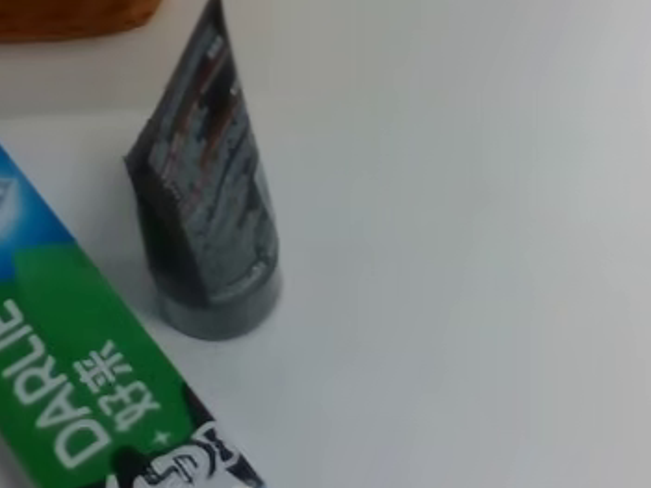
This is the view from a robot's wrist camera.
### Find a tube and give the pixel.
203,199

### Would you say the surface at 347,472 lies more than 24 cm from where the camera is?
Yes

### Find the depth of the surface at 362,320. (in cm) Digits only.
42.2

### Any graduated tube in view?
No

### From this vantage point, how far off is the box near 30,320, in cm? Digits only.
37.6

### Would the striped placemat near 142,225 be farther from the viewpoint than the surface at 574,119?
No striped placemat visible

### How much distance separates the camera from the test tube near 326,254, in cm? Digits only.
Not found

